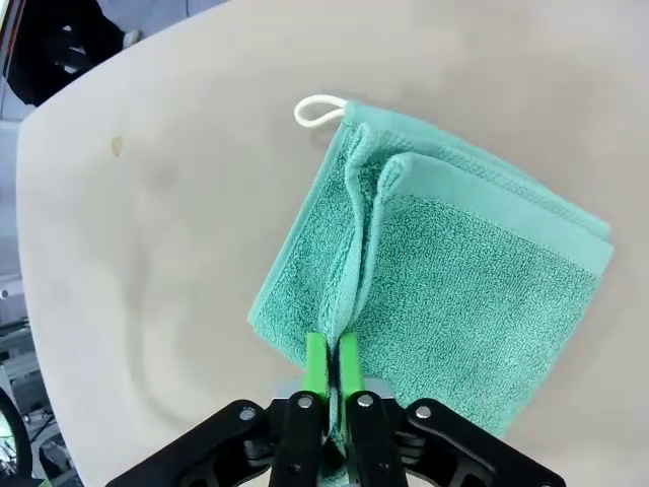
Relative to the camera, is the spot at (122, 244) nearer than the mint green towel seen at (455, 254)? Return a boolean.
False
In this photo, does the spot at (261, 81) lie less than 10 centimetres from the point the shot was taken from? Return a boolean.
False
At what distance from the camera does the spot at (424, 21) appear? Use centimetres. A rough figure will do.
Roughly 20 centimetres.
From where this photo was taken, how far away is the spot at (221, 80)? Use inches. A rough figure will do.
Roughly 10 inches.
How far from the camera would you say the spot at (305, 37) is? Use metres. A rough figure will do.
Roughly 0.23 metres.
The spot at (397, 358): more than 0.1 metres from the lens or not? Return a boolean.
True
